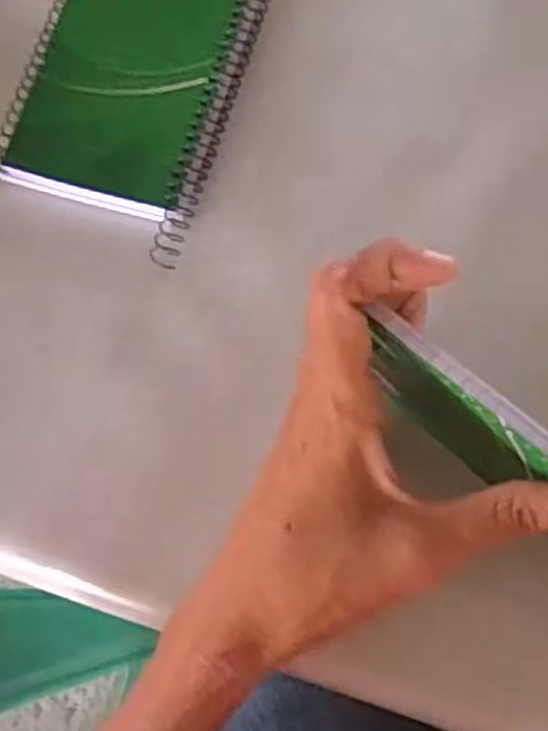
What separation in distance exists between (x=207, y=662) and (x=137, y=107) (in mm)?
234

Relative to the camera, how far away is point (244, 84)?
14.96 inches

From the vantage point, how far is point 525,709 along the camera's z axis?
31.1 cm

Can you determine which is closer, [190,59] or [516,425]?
[516,425]

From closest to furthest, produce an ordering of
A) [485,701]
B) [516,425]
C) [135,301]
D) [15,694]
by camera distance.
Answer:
[516,425] < [485,701] < [135,301] < [15,694]

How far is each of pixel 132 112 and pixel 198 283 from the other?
0.272ft

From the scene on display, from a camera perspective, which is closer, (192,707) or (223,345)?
(192,707)

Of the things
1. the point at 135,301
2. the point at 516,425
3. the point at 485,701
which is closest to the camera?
the point at 516,425

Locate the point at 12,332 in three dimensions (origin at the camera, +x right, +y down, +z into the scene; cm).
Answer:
(-10.7, -1.3, 34.2)

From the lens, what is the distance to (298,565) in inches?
10.49

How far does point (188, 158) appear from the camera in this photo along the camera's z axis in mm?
366

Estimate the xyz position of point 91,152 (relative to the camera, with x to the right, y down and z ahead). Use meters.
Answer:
(-0.079, -0.093, 0.365)

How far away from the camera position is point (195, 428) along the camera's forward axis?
33.6 centimetres

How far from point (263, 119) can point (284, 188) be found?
35 mm

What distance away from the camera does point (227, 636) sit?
0.268 meters

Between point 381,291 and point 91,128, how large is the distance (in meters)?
0.174

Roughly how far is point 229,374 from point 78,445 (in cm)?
6.6

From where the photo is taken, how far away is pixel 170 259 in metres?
0.355

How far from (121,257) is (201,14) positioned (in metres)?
0.125

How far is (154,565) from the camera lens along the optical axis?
32.1 centimetres

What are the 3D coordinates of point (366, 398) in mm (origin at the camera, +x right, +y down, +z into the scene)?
(30, 10, 269)

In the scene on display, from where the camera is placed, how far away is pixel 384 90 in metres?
0.377

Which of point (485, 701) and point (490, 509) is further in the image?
point (485, 701)
